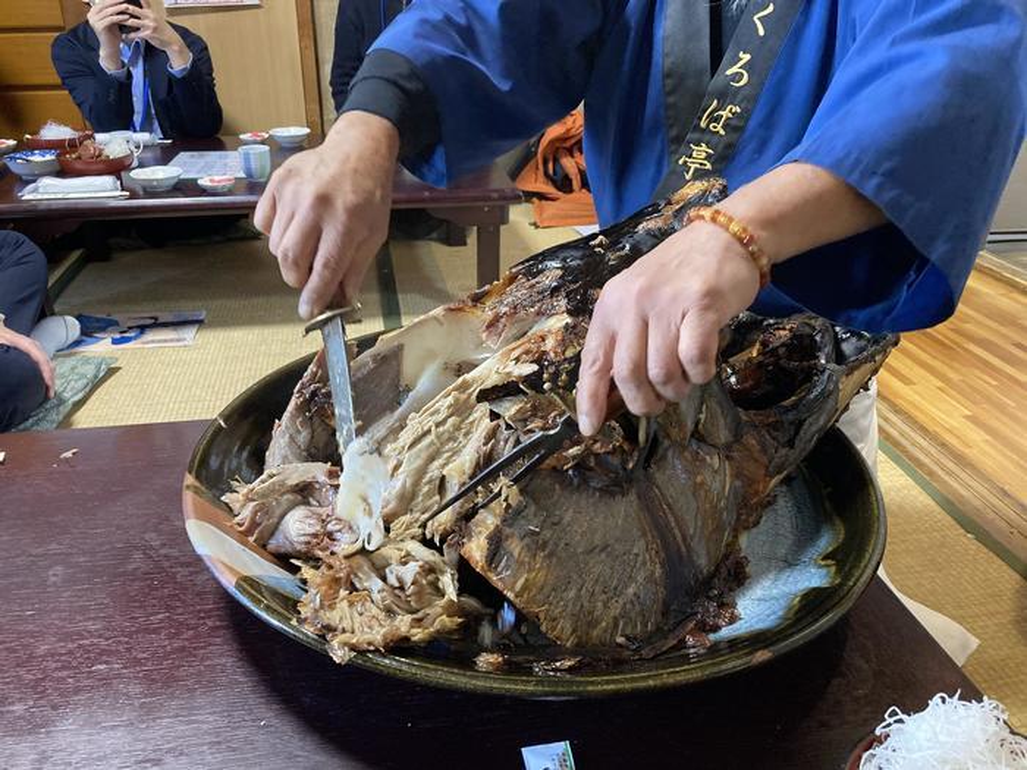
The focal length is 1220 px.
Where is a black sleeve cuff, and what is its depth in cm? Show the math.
Pixel: (396, 100)
Opposite edges: (364, 59), (433, 145)
Apparent size = sqrt((433 - 364)^2 + (145 - 59)^2) = 110 px
Real size: about 10.5 cm
Depth = focal length * real size / apparent size = 1220 * 10.5 / 110 = 116.5 cm
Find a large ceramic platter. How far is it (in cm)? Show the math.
Pixel: (770, 605)
Opposite edges: (189, 534), (864, 587)
Apparent size = sqrt((864 - 189)^2 + (587 - 534)^2) = 677 px
Real size: about 58.7 cm
Depth = focal length * real size / apparent size = 1220 * 58.7 / 677 = 105.8 cm
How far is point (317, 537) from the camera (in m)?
1.074
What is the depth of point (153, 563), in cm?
109.2
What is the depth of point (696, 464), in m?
1.087
